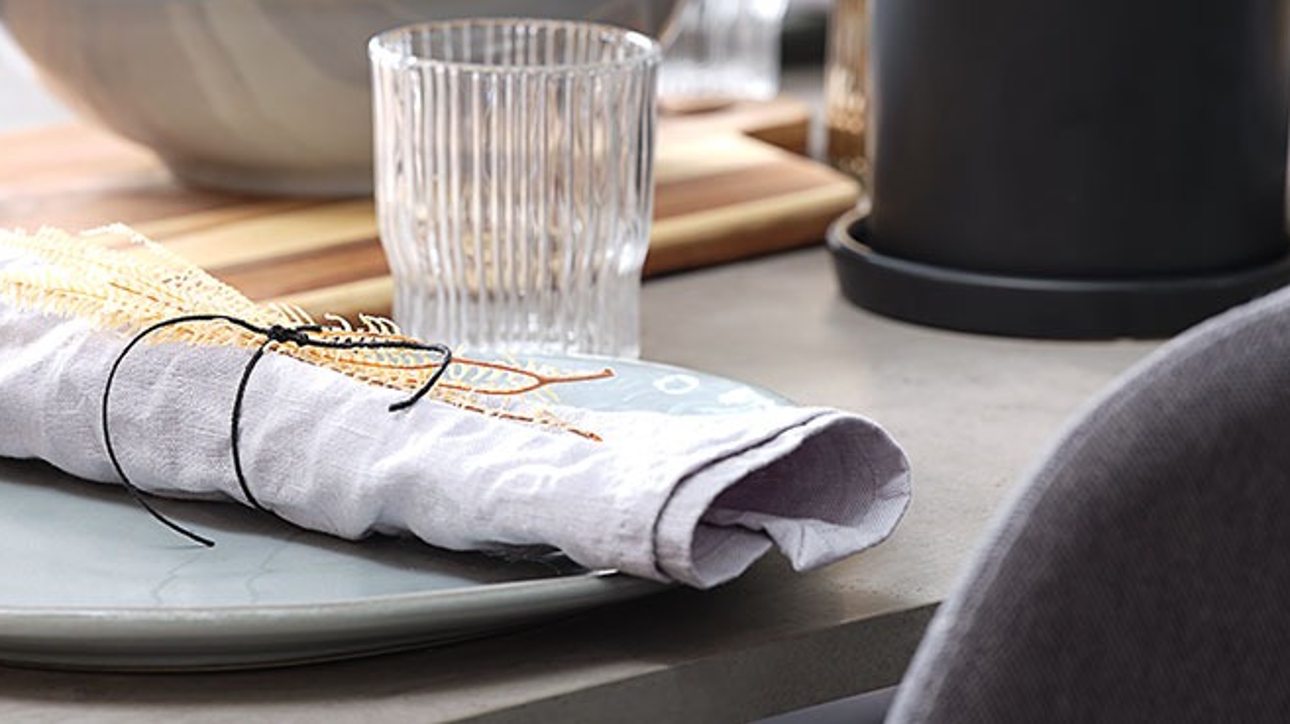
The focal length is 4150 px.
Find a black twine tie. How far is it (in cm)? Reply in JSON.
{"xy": [238, 399], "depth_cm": 91.6}
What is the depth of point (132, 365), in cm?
93.6
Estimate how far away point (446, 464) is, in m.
0.89
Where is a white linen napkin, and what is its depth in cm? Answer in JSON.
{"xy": [346, 428], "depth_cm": 90.8}
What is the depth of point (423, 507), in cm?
89.1
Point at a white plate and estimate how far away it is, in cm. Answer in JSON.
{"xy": [118, 562], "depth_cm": 89.7}
